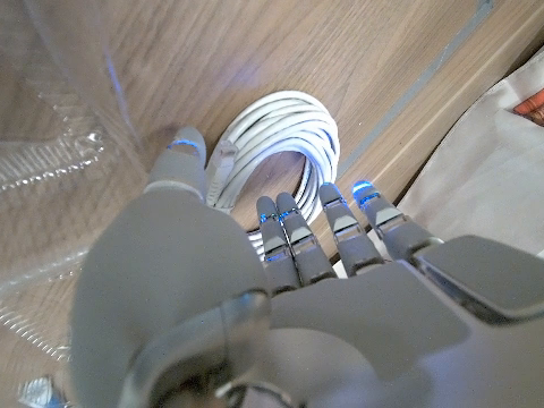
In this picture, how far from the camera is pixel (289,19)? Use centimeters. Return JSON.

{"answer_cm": 14.9}

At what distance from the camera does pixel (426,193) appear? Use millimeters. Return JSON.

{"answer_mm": 438}

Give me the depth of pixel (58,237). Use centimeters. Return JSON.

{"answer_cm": 14.7}

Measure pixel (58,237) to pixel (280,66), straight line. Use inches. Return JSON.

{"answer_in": 6.7}

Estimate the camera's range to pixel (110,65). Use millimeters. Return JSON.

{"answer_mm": 113}

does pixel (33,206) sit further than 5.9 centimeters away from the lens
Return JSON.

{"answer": true}

